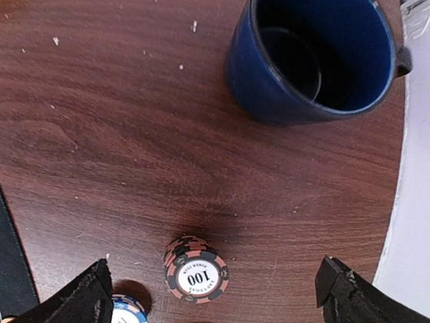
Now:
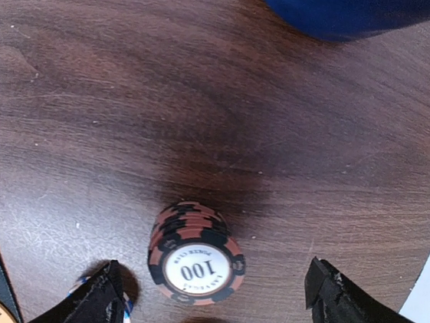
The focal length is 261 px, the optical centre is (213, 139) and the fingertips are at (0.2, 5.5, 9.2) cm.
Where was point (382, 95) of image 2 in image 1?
[321, 156]
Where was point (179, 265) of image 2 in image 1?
[186, 274]
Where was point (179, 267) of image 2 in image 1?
[186, 276]
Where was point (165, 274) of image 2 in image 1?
[177, 281]
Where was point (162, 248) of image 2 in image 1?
[175, 264]
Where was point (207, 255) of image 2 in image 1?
[204, 267]
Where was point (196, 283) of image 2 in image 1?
[197, 287]
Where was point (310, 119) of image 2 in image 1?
[268, 178]
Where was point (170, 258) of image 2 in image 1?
[181, 270]
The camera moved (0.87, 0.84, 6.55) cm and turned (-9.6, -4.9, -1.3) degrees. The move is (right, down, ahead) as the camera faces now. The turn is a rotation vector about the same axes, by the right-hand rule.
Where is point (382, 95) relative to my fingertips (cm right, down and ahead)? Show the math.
Match in image 1: (321, 156)
Lens distortion: too large to triangulate
Depth by eye ≈ 12.3 cm
Right of the camera ≈ 9.5 cm
Down from the camera ≈ -2.4 cm
From the fingertips = (right, down, depth) − fingertips = (9.5, -2.4, 12.3) − (0.2, 5.5, 9.2) = (9.3, -7.9, 3.1) cm
Between the fingers? no
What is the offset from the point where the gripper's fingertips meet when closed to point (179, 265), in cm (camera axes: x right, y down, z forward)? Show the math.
Match in image 1: (186, 274)
Lens distortion: too large to triangulate
Depth by eye ≈ 9.5 cm
Right of the camera ≈ -1.3 cm
Down from the camera ≈ 5.0 cm
From the fingertips = (right, down, depth) − fingertips = (-1.3, 5.0, 9.5) − (0.2, 5.5, 9.2) = (-1.5, -0.5, 0.3) cm
Between the fingers? yes
